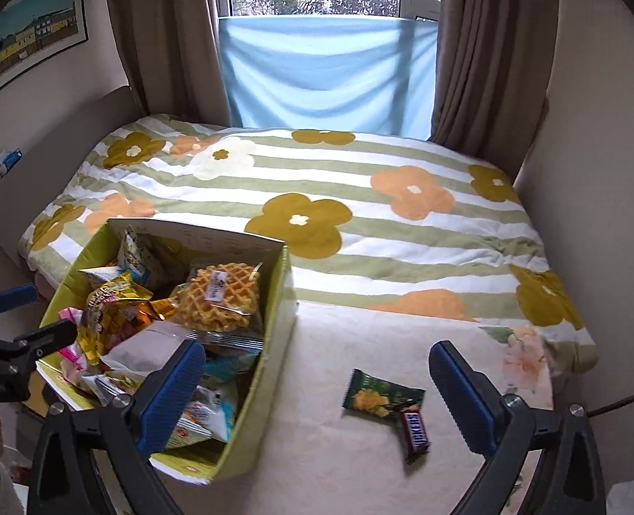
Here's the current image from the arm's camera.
If I'm looking through this camera, how far away is point column 143, row 223? -> The camera is separated from point column 143, row 223 by 31.7cm.
Figure out whether point column 249, row 151 or point column 214, row 278 is nearer the camera. -> Measured from the camera, the closer of point column 214, row 278 and point column 249, row 151 is point column 214, row 278.
What's the depth of point column 251, row 340 in this frame? -> Relative to the camera, point column 251, row 340 sits at a depth of 23.2cm.
Relative to the camera, is point column 197, row 180 nearer than point column 400, row 91? Return a boolean. -> True
From where this photo was taken, how far away is point column 354, row 123? -> Point column 354, row 123 is at a depth of 130.6cm.
